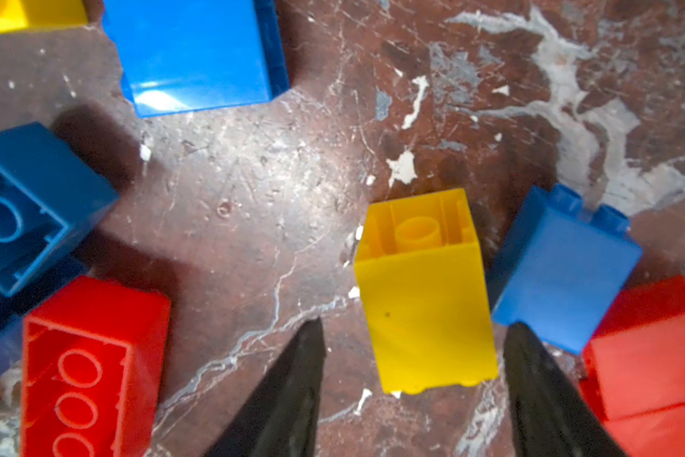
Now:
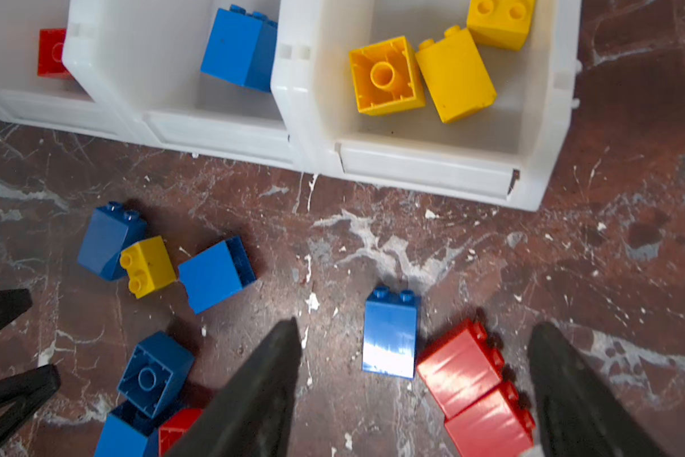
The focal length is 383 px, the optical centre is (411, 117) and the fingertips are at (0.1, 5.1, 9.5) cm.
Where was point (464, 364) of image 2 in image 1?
[677, 356]
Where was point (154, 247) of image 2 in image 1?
out of view
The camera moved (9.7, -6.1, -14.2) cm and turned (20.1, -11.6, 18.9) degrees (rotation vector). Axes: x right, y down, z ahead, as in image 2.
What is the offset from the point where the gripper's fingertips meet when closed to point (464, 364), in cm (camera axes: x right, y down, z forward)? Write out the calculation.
Match in image 1: (677, 356)
Lens distortion: small
With the camera's turn undone = (677, 356) rotated by (-20.1, 11.6, -18.9) degrees = (1098, 511)
Disparity in x = 1098 - 464 = 634 px
Pixels from centre = 1098 - 411 = 687 px
Depth = (focal length * move right - pixels from centre * move ahead) / disparity = (383 * 9.7 - 687 * (-14.2)) / 634 = (3715.1 - (-9755.4)) / 634 = 13470.5 / 634 = 21.2 cm
Right of the camera: about 3.0 cm
Down from the camera: about 12.7 cm
From the fingertips = (right, down, depth) - fingertips = (3.0, 12.7, 21.2) - (0.1, 5.1, 9.5) = (2.9, 7.6, 11.7) cm
Is that point where the fingertips would close? no
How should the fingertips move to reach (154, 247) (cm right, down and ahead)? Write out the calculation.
Match in image 1: out of view, so can't triangulate
Depth: about 26.4 cm
Right of the camera: about -17.8 cm
Down from the camera: about 8.4 cm
From the fingertips = (right, down, depth) - fingertips = (-17.8, 8.4, 26.4) - (0.1, 5.1, 9.5) = (-17.9, 3.3, 16.9) cm
Is that point where the fingertips would close? no
